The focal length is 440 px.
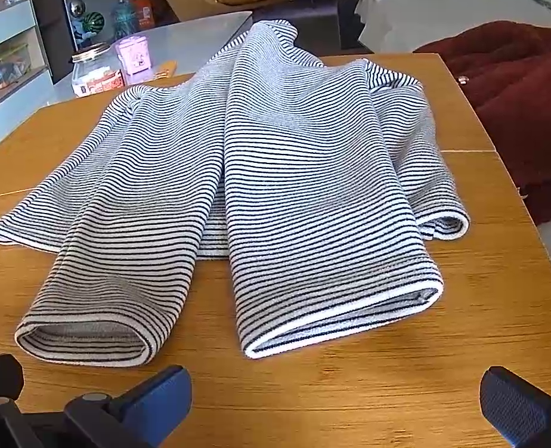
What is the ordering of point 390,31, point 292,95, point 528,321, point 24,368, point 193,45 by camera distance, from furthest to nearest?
point 193,45 > point 390,31 > point 292,95 > point 24,368 > point 528,321

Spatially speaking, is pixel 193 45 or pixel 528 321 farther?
pixel 193 45

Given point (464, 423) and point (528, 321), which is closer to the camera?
point (464, 423)

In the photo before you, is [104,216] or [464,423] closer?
[464,423]

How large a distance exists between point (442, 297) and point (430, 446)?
0.078 meters

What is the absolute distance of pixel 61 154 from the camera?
1.436 feet

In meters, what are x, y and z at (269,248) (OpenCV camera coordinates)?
(-0.003, 0.012, 0.224)

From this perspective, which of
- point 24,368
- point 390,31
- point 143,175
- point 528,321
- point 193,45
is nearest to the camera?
point 528,321

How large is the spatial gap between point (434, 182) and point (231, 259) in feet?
0.398

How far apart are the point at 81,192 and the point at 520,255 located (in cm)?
31.2

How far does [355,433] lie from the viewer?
0.500 feet

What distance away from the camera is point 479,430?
142 mm

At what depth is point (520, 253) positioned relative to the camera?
0.213 meters

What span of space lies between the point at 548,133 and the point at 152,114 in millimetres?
343

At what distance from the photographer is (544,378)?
152mm

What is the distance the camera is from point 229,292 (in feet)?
0.737

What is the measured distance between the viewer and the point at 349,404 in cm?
16.3

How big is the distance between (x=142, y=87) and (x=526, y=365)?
1.306 feet

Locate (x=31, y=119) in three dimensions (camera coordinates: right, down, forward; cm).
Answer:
(-37.1, -16.2, 58.9)

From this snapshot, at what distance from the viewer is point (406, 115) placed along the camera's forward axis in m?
0.333

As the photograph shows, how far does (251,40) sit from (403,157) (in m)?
0.201

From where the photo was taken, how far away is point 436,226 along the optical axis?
22.9cm

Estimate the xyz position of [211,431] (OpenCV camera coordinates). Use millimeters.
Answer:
(-27, 81, 163)
